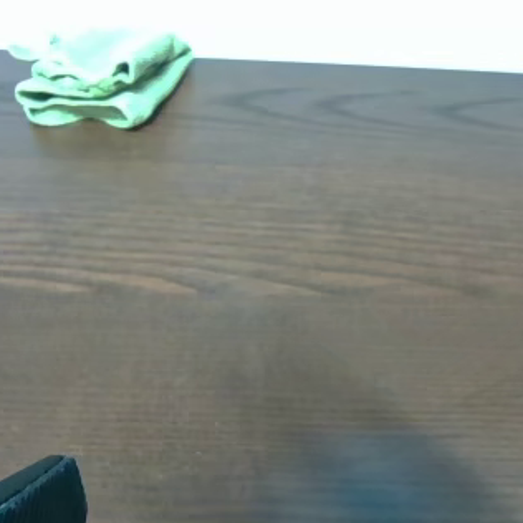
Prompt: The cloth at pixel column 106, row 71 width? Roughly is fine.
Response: About 5 in, judging by the image.

